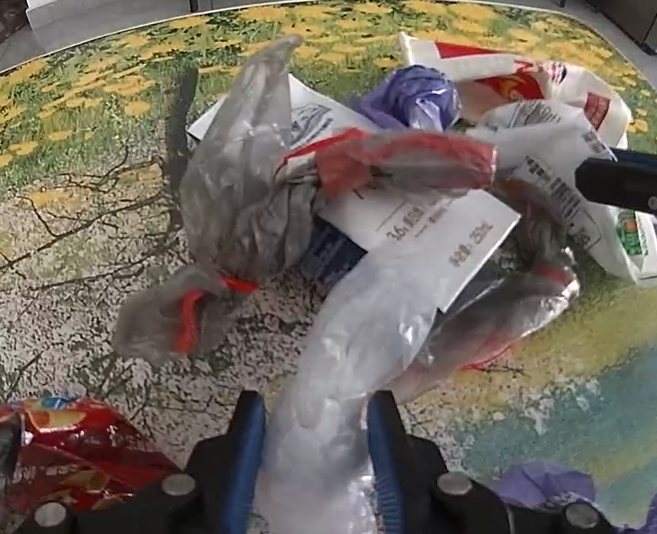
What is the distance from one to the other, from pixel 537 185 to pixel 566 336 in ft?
0.214

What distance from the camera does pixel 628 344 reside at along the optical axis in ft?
0.520

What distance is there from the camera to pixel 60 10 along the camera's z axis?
116.2 centimetres

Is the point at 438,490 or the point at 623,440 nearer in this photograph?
the point at 438,490

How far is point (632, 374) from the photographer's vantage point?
0.151 metres

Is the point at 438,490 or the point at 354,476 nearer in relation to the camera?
the point at 438,490

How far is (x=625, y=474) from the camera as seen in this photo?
0.423 feet

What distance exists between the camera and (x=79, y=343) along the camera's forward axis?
0.486 feet

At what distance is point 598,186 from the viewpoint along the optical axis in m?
0.144

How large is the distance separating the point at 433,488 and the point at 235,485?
0.128 ft

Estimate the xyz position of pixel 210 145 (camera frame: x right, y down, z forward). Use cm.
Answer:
(-3.6, -3.7, 12.4)

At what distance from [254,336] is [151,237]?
2.57 inches

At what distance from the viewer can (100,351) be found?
147 mm

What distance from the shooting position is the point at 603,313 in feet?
0.544

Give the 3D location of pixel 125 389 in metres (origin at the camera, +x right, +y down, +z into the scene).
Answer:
(-0.074, 0.044, 0.140)

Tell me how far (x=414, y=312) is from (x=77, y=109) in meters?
0.232

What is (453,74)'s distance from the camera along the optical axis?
0.185 metres

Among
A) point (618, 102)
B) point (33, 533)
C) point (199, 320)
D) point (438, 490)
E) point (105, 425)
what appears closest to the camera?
point (33, 533)

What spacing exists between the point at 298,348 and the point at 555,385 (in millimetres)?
102

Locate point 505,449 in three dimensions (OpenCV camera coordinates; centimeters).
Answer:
(6.4, 6.5, 13.6)

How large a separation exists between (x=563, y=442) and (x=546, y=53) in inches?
11.40

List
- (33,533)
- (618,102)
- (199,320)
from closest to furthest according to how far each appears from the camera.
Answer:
(33,533) < (199,320) < (618,102)

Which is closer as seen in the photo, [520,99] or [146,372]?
[146,372]
